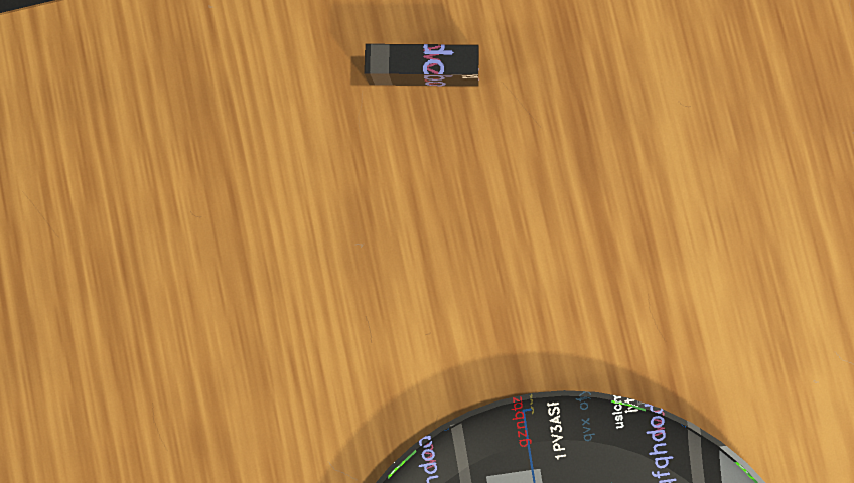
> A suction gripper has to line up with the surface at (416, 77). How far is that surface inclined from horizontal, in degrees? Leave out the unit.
89
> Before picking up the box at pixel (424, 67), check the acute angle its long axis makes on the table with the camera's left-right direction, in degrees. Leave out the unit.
2
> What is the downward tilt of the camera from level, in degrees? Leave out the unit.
83
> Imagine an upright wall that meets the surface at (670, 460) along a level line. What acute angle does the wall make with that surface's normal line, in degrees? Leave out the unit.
24
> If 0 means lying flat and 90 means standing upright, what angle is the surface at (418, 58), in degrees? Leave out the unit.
0
